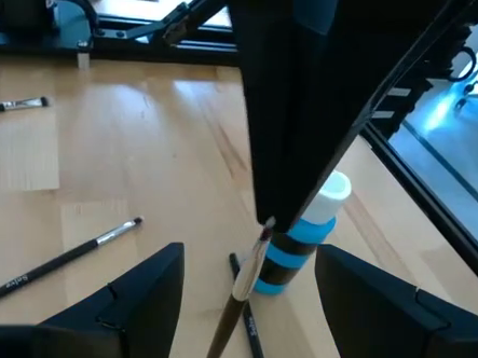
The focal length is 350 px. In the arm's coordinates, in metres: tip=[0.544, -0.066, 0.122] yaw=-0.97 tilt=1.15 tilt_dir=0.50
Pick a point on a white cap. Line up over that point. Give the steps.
White cap: at (331, 192)
Where the gripper would land: (249, 258)
Offset right in the picture ≈ 0.052 m
Offset up in the picture ≈ 0.061 m
Picture right, in the arm's axes = (cos(yaw), sin(yaw)) = (cos(-0.97), sin(-0.97)) = (0.565, -0.825)
Picture up, in the arm's axes = (-sin(yaw), cos(yaw)) = (0.825, 0.565)
Move = offset right × picture right + offset up × picture up = 0.052 × (0.565, -0.825) + 0.061 × (0.825, 0.565) = (0.080, -0.008) m
Target = tip + move = (0.544, -0.066) + (0.080, -0.008) = (0.624, -0.074) m
Length of the move = √(0.080² + (-0.008)²) = 0.080 m
Lined up before moving (within 0.02 m)? 0.080 ≥ 0.02, so no
